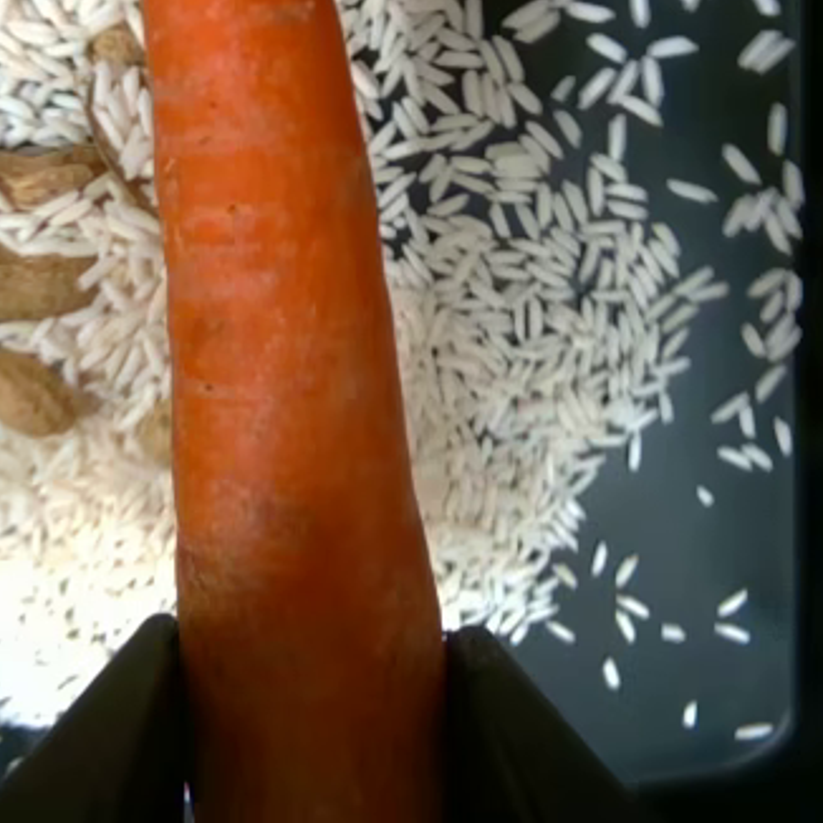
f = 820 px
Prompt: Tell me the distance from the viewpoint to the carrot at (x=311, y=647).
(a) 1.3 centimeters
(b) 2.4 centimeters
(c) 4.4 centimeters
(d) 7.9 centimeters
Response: (d)

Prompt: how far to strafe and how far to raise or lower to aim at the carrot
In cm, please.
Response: right by 0.0 centimeters, up by 1.4 centimeters

